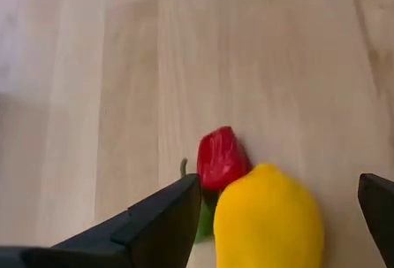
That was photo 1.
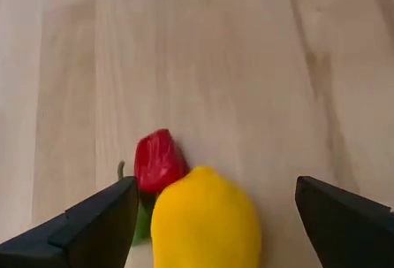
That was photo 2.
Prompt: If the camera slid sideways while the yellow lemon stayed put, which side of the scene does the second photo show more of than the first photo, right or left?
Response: right

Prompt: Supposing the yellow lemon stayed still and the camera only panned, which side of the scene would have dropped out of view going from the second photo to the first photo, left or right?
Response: right

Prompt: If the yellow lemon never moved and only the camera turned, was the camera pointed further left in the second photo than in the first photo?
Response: no

